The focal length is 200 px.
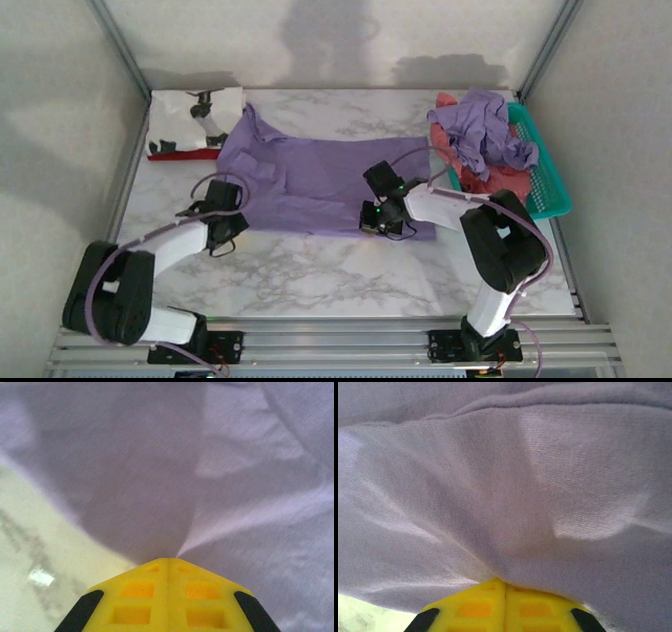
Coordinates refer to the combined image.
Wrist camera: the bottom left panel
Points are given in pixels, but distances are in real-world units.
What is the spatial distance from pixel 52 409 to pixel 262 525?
0.370 ft

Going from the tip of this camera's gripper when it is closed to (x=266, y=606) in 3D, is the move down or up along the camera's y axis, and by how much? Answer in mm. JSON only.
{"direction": "down", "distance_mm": 25}

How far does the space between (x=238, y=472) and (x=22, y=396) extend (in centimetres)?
10.1

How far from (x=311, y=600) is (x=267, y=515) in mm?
57

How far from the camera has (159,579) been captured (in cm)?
7.2

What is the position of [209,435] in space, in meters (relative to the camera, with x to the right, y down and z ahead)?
(0.021, -0.034, 0.098)

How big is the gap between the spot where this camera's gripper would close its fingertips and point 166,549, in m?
0.009

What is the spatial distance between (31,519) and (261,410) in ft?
0.395

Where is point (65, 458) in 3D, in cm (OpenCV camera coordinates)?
(-4.4, -2.1, 8.7)

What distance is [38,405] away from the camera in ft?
0.277

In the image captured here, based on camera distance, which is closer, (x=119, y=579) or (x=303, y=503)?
(x=119, y=579)

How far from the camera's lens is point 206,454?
9.9 centimetres

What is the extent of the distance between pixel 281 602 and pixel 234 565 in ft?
0.120

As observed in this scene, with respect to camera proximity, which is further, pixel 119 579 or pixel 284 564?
pixel 284 564

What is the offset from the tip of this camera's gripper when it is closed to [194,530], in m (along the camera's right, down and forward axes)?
(0.013, -0.018, 0.005)

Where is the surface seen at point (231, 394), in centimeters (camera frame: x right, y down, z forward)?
(3.2, -5.5, 9.9)

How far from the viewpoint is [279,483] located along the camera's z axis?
10.7 cm

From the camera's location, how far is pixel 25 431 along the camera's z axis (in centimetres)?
8.4

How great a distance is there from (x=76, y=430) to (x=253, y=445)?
0.277 feet

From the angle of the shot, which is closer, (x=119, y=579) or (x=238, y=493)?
(x=119, y=579)

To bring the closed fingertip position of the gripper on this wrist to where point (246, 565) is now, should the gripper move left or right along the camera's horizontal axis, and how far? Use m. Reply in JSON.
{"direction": "right", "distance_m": 0.041}

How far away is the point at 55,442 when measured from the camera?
3.40 inches

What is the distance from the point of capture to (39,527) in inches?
3.45

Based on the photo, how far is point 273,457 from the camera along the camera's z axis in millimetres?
105

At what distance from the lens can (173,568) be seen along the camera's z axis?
0.080 metres
